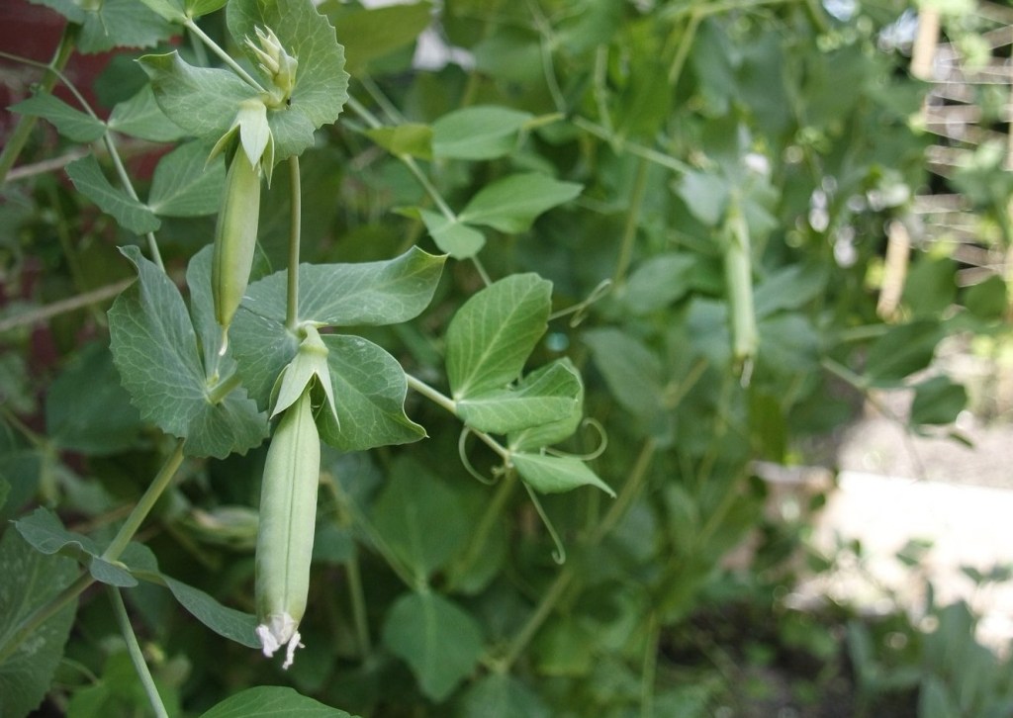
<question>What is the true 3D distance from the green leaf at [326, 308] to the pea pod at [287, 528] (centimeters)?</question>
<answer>6.2</answer>
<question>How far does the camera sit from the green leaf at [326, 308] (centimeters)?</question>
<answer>34.6</answer>
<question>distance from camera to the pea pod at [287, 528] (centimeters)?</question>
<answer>30.6</answer>
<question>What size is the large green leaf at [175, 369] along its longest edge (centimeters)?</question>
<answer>5.3</answer>
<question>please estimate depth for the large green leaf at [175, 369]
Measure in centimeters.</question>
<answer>34.6</answer>
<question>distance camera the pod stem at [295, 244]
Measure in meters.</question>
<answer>0.318</answer>
